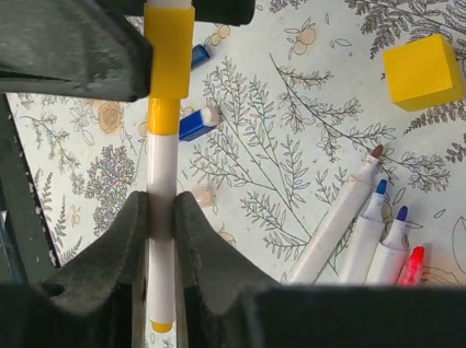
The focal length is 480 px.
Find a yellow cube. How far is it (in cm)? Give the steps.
Pixel: (422, 72)
Opposite edges: (413, 41), (431, 106)
Span in pixels = √((431 − 413)² + (106 − 41)²) = 67 px
Physical span ≈ 3.0 cm
Depth = focal length × physical span / span in pixels = 480 × 3.0 / 67 = 21.5 cm
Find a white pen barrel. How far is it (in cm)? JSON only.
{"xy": [161, 143], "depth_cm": 13.5}
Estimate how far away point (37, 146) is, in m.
0.447
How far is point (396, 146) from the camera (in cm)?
23.2
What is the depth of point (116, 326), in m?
0.072
